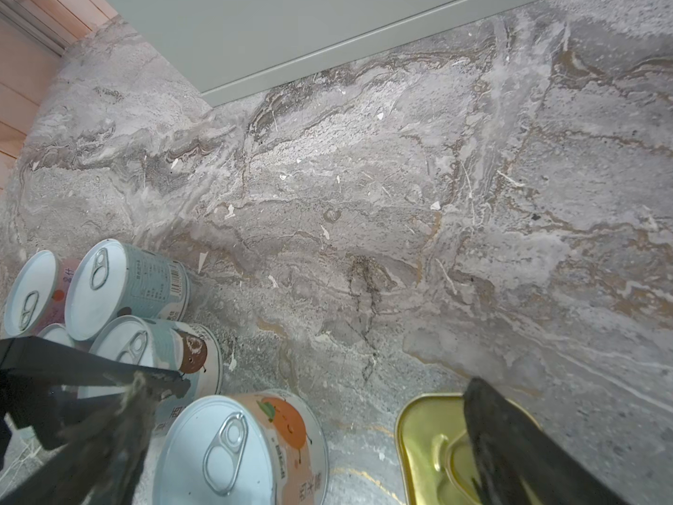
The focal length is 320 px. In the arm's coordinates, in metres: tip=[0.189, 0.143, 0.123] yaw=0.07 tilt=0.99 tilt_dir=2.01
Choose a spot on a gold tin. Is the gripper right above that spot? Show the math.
Gold tin: pixel (430, 431)
Spot straight below the gripper: (396, 382)
Offset right in the image ≈ 0.024 m
Offset up in the image ≈ -0.016 m
Image right, in the arm's axes = (cos(yaw), sin(yaw)) = (cos(0.07), sin(0.07)) = (0.998, 0.070)
Image up, in the arm's axes = (-sin(yaw), cos(yaw)) = (-0.070, 0.998)
Move = offset right × image right + offset up × image up = 0.024 × (0.998, 0.070) + (-0.016) × (-0.070, 0.998) = (0.025, -0.014) m
Goal = tip + move = (0.189, 0.143) + (0.025, -0.014) = (0.214, 0.129) m
Distance to move = √(0.025² + (-0.014)²) = 0.029 m
Lined up (within 0.02 m)? 0.029 ≥ 0.02, so no
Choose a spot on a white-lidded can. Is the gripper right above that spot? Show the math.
White-lidded can: pixel (157, 343)
Spot straight below the gripper: (396, 382)
Offset right in the image ≈ -0.136 m
Offset up in the image ≈ 0.022 m
Image right, in the arm's axes = (cos(yaw), sin(yaw)) = (cos(0.07), sin(0.07)) = (0.998, 0.070)
Image up, in the arm's axes = (-sin(yaw), cos(yaw)) = (-0.070, 0.998)
Move = offset right × image right + offset up × image up = -0.136 × (0.998, 0.070) + 0.022 × (-0.070, 0.998) = (-0.137, 0.012) m
Goal = tip + move = (0.189, 0.143) + (-0.137, 0.012) = (0.052, 0.155) m
Distance to move = √((-0.137)² + 0.012²) = 0.138 m
Lined up (within 0.02 m)? 0.138 ≥ 0.02, so no
